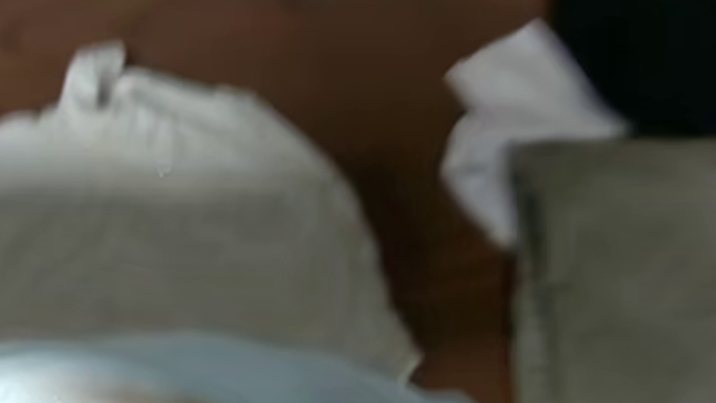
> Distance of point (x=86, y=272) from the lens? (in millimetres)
around 412 millimetres
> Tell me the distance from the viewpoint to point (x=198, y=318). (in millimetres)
around 404 millimetres
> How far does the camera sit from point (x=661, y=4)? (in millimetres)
around 526 millimetres
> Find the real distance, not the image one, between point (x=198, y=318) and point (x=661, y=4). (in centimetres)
around 43.0 centimetres
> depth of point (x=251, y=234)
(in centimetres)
around 43.2 centimetres
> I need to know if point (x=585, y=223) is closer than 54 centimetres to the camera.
yes
